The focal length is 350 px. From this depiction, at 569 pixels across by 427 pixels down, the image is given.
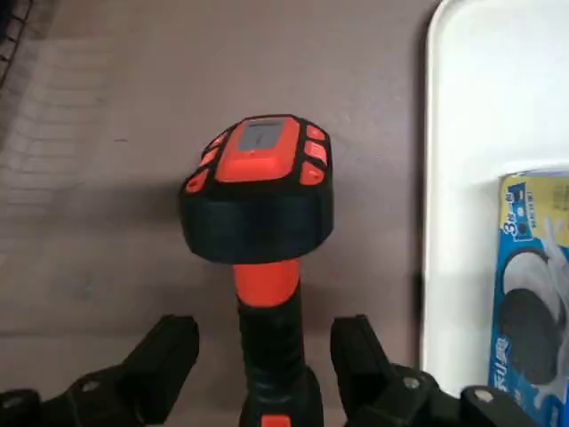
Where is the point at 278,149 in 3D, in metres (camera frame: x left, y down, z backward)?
(0.004, -0.030, -0.152)

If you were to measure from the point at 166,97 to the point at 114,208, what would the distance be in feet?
0.272

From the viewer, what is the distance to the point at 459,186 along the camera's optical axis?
21.4 cm

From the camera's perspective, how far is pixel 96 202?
234 millimetres

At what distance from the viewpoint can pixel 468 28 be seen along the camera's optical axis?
0.659 feet

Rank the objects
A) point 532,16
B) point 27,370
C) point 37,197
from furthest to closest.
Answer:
point 27,370 > point 37,197 > point 532,16

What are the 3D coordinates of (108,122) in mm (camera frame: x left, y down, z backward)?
(118, -63, -225)

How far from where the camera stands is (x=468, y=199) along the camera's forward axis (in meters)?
0.215

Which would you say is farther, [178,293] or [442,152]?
[178,293]

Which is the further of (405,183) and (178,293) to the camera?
(178,293)

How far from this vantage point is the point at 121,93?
0.727 ft

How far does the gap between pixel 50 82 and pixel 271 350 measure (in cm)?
22.1

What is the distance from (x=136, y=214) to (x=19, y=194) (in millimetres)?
85

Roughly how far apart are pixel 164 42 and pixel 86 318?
0.650ft

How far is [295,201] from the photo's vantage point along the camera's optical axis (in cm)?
12.7

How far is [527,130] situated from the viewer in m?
0.207

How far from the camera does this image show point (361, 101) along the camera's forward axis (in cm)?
21.2

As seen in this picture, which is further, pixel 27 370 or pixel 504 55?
pixel 27 370

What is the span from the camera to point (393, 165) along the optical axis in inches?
8.50

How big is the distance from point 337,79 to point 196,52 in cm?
9.0

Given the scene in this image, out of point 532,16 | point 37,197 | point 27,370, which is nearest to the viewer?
point 532,16

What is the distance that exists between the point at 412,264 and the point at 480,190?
6.3 cm

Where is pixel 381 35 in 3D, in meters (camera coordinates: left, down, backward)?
(-0.057, -0.109, -0.205)
